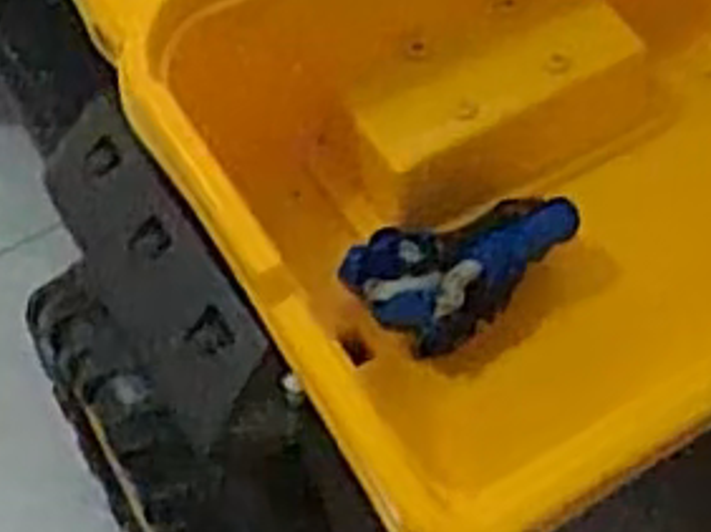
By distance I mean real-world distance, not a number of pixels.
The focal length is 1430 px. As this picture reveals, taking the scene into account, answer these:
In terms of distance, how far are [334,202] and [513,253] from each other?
129 millimetres

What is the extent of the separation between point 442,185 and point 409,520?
278mm

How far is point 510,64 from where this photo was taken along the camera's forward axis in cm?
81.3

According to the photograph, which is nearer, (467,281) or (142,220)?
(467,281)

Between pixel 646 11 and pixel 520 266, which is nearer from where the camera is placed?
pixel 520 266

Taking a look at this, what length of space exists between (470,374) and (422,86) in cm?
16.3

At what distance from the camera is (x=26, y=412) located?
45.23 inches

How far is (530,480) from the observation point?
0.596 metres

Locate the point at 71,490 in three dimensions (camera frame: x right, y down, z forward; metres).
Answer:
(-0.219, 0.173, 1.115)

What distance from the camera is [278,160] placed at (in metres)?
0.811

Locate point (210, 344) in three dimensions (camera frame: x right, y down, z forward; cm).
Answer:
(-8.3, 4.4, 81.6)

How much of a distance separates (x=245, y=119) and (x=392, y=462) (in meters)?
0.250

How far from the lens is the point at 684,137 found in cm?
85.7

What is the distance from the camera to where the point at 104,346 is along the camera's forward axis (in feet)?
2.913

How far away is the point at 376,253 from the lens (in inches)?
30.43

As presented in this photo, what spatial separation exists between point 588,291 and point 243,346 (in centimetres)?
19.4

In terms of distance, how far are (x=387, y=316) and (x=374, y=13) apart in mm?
164

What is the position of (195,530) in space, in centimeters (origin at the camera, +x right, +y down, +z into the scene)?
(-9.7, 16.0, 87.6)

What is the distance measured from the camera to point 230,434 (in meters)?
0.833

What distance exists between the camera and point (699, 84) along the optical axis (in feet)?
2.812

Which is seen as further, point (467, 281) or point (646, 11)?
point (646, 11)
